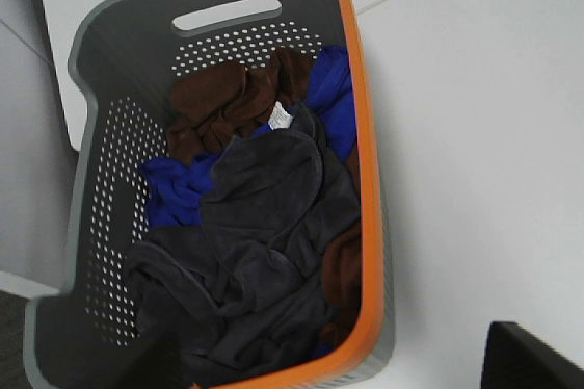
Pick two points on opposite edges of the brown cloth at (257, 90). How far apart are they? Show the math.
Actual span ≈ 17.8 cm
Opposite edges: (168, 129), (312, 66)
Apparent span = sqrt((312 - 168)^2 + (129 - 66)^2) = 157 px
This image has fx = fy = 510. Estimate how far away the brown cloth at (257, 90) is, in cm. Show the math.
Depth = focal length * actual span / apparent span = 510 * 17.8 / 157 = 57.8 cm
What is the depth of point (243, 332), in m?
0.444
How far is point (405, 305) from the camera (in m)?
0.505
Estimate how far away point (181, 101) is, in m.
0.567
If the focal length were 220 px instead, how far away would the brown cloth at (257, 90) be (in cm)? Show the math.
Depth = focal length * actual span / apparent span = 220 * 17.8 / 157 = 24.9 cm
